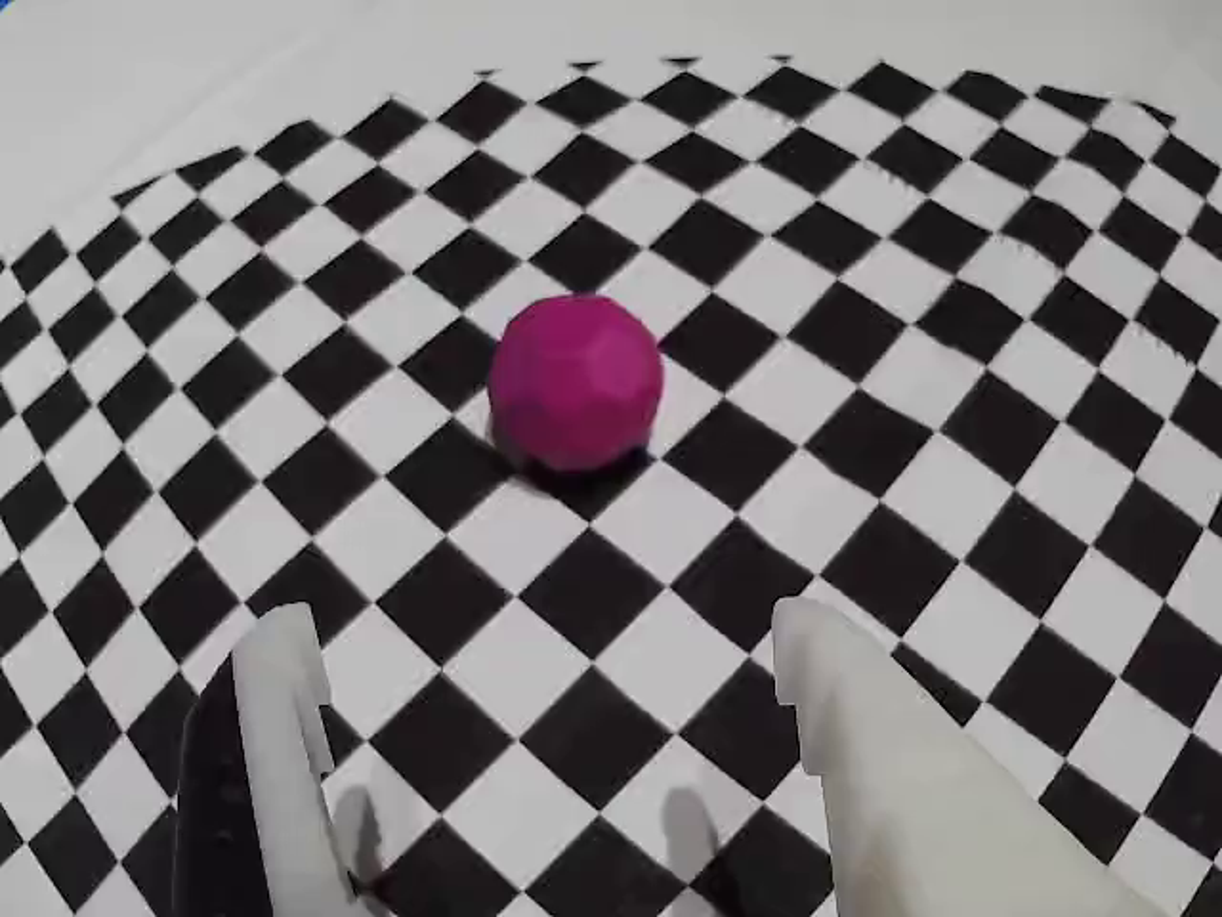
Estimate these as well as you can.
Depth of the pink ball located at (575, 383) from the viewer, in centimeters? Approximately 18.5 cm.
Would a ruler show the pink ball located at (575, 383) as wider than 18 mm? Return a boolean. true
